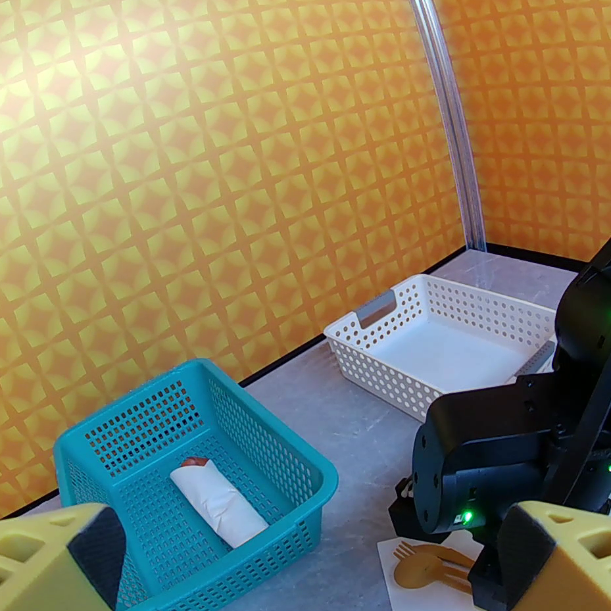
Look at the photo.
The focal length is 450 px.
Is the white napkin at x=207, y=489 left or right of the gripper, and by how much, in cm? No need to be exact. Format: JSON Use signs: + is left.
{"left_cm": 9}
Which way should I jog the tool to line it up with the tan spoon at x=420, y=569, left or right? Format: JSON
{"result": "right"}
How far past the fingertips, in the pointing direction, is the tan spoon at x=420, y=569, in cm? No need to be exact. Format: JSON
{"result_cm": 13}
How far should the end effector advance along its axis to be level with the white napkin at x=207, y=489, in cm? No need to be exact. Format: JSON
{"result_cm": 27}
